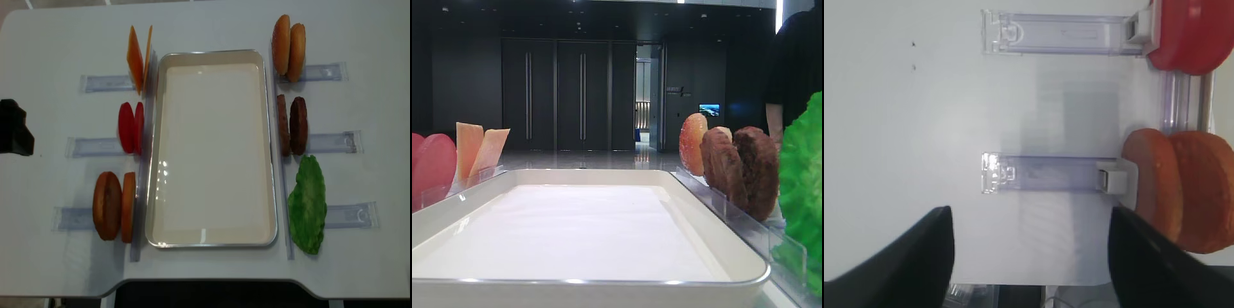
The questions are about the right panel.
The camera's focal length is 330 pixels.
Question: Tell me the distance between pixel column 1216, row 301 and the bun halves located at column 1187, row 191. Round it. Tell me briefly.
Answer: Close to 21 cm.

Question: Say which is nearer to the lens: pixel column 1216, row 301 or the bun halves located at column 1187, row 191. Tell me briefly.
Answer: That would be pixel column 1216, row 301.

Question: Q: distance between pixel column 1062, row 87 and pixel column 1038, row 108? Round it. Tell me briefly.
Answer: Best guess: 3 cm.

Question: Camera-wise, pixel column 1227, row 19 or pixel column 1062, row 87, which is closer? Tell me briefly.
Answer: Pixel column 1227, row 19 is the nearer one.

Question: I want to know how far pixel column 871, row 93 is from the camera. Round it. Tell me briefly.
Answer: Pixel column 871, row 93 sits about 31 cm away.

